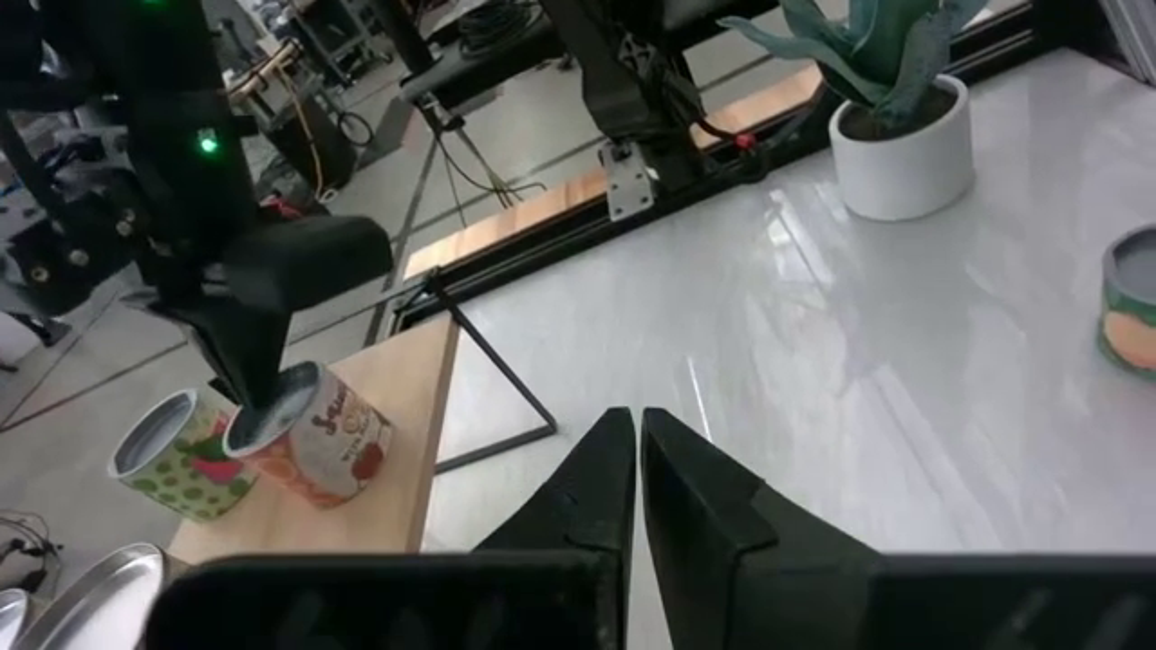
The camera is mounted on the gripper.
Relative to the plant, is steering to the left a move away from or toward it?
away from
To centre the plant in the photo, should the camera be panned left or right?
right
